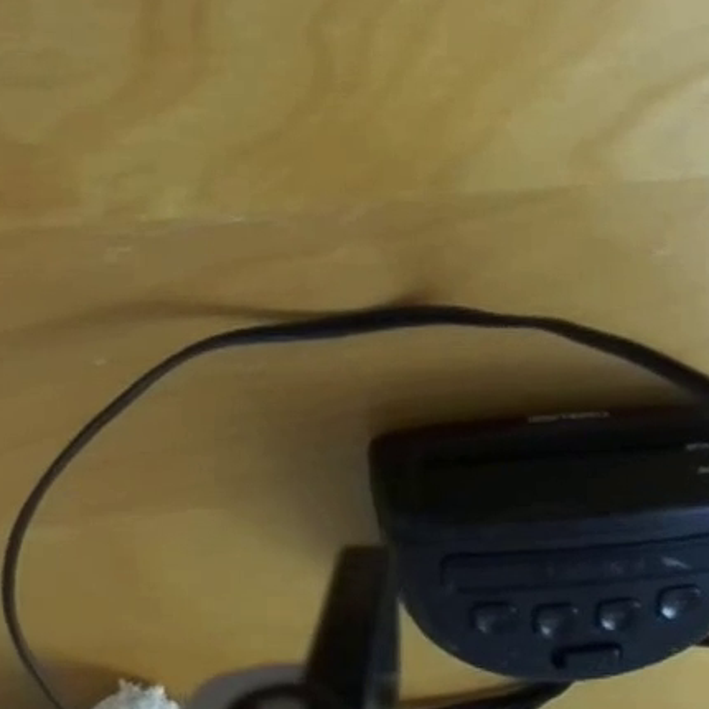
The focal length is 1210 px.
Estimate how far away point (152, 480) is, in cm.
31.0
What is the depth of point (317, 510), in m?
0.318
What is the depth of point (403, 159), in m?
0.277
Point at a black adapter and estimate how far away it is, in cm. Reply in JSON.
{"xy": [576, 531], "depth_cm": 28.3}
